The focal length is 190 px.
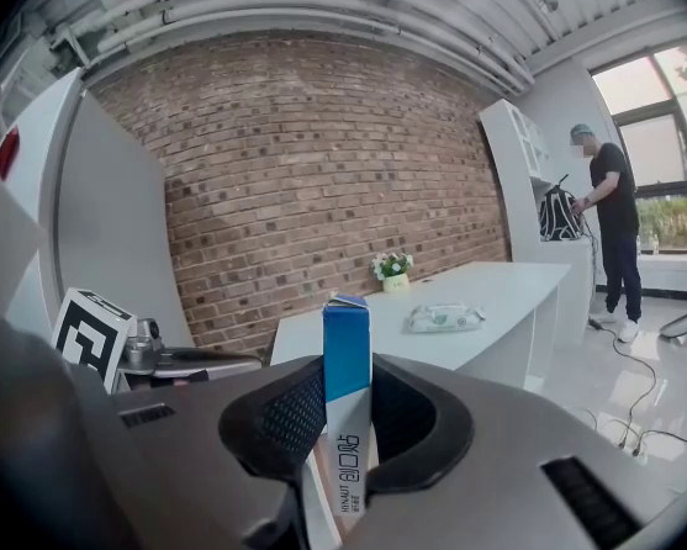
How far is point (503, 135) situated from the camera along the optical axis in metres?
0.892

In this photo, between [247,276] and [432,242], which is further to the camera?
[432,242]

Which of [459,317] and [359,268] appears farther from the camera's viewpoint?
[359,268]

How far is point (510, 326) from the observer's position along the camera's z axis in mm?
341

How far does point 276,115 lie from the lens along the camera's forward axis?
0.690m

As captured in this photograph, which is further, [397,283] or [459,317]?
[397,283]

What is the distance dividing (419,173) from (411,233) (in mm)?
375

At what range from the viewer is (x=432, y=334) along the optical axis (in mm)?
423

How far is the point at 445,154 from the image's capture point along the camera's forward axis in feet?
3.207

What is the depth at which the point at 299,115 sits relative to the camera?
0.718 meters

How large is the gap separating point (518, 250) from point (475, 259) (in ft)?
1.563

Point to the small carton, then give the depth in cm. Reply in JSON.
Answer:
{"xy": [345, 369], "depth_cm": 8.7}

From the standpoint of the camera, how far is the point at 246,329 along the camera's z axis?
2.487 ft

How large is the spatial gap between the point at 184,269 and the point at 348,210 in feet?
2.529

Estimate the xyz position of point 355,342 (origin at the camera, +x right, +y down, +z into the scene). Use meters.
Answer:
(0.006, 0.032, 0.087)

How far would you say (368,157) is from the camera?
837 mm

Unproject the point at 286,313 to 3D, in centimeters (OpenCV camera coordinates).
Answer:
(-24.9, 17.2, 80.2)

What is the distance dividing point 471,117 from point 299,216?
1.670 meters
